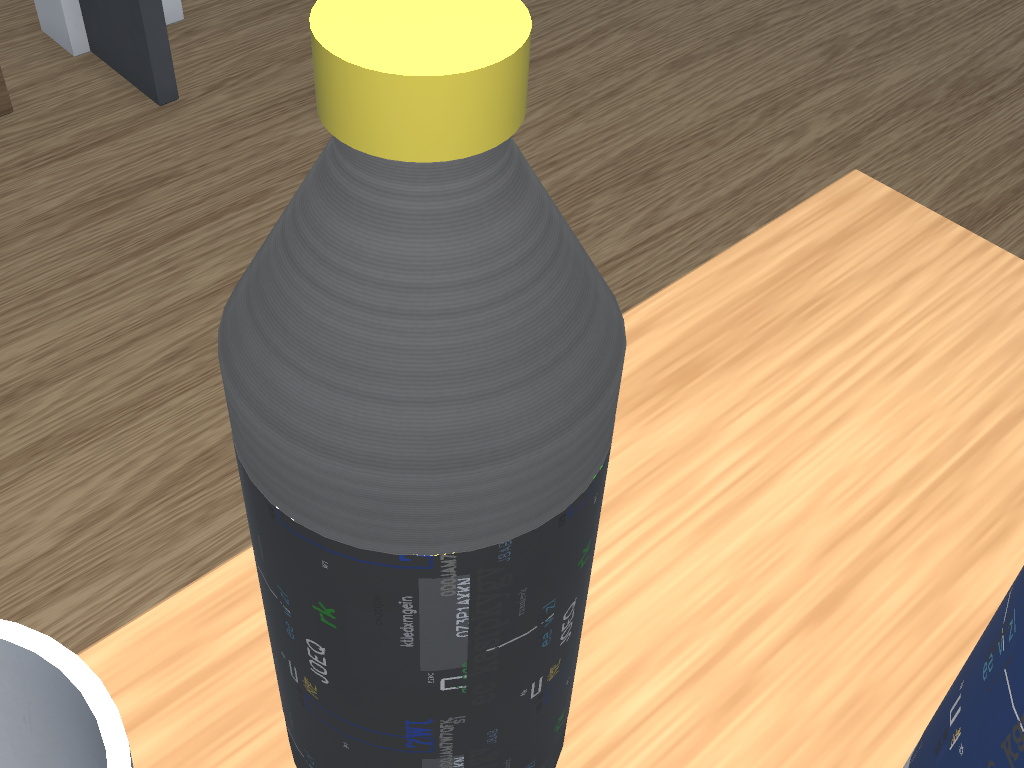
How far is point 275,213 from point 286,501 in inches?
58.44

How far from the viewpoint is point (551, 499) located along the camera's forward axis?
0.188m

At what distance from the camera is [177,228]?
1.586 meters

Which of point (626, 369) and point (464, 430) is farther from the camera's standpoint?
point (626, 369)

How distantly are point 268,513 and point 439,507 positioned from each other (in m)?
0.035

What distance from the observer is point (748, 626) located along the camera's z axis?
31.0 centimetres

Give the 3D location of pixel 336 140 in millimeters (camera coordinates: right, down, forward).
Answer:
(-25, -35, 165)

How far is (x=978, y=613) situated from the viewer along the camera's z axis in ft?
1.037

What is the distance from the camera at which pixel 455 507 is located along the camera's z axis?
178mm

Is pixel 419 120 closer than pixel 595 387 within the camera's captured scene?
Yes

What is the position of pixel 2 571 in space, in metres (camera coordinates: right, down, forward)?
(-0.518, 0.191, 1.179)

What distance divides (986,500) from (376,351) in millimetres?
242

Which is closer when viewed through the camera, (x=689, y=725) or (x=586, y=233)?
(x=689, y=725)

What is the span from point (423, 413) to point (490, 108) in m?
0.045

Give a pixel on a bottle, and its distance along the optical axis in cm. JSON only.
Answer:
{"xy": [422, 405], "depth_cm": 17.0}

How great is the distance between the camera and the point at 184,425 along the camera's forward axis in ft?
4.368

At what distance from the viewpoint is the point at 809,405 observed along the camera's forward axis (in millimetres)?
370

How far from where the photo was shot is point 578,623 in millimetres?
236
